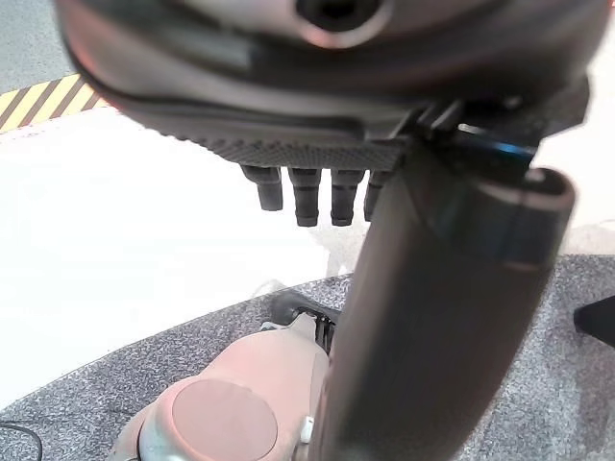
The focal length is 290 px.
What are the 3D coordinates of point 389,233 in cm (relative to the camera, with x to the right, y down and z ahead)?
(1.4, -0.2, 6.0)

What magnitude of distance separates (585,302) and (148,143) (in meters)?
0.812

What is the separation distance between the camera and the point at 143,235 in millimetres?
504

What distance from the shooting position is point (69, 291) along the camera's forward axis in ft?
1.605

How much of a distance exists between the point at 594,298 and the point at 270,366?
58.0 cm

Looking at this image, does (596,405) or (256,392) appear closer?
(256,392)

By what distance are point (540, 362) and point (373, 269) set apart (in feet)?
1.932

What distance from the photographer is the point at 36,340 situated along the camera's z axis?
0.477 metres

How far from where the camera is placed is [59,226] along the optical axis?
503 millimetres

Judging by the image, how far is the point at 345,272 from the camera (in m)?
0.500

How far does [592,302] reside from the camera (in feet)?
1.632

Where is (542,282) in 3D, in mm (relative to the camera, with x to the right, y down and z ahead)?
(40, 7, 52)

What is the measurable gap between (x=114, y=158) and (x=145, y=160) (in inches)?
2.17

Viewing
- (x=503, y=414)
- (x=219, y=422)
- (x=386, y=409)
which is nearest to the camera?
(x=386, y=409)

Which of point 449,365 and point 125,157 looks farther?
point 125,157

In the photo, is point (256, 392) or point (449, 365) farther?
point (256, 392)

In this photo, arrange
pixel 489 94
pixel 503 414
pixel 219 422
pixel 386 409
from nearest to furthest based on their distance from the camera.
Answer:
1. pixel 489 94
2. pixel 386 409
3. pixel 219 422
4. pixel 503 414

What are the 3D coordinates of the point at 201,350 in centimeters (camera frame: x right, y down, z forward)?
(-19.4, 17.6, 47.7)

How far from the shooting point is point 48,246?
0.498 meters

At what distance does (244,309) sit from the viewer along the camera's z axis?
48.8 cm

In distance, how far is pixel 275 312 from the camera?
484 mm

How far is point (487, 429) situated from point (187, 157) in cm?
68.3

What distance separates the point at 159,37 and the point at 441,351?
84 mm
